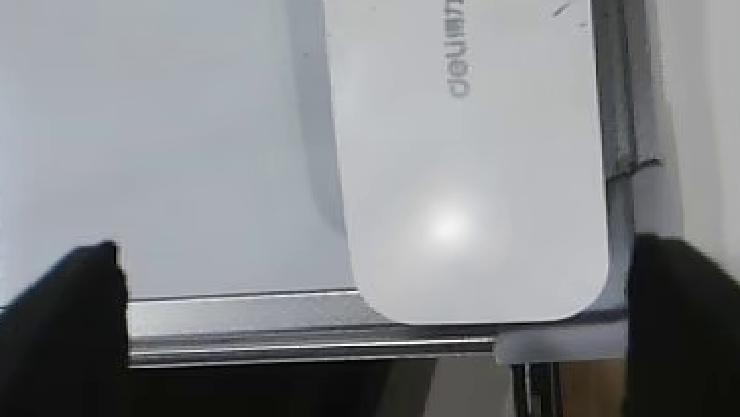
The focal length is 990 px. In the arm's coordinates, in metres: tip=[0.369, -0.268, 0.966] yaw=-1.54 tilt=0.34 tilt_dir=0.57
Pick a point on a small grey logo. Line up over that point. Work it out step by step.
Small grey logo: pixel (454, 7)
Going straight down, the gripper lands at: (457, 124)
Error right in the image ≈ -0.001 m
Error up in the image ≈ 0.029 m
Image right, in the arm's axes = (cos(yaw), sin(yaw)) = (cos(-1.54), sin(-1.54)) = (0.031, -1.000)
Image up, in the arm's axes = (-sin(yaw), cos(yaw)) = (1.000, 0.031)
Move = error right × image right + error up × image up = -0.001 × (0.031, -1.000) + 0.029 × (1.000, 0.031) = (0.029, 0.002) m
Goal = tip + move = (0.369, -0.268) + (0.029, 0.002) = (0.398, -0.266) m
Distance to move = √(0.029² + 0.002²) = 0.029 m
Lined up before the move (within 0.02 m)? 0.029 ≥ 0.02, so no
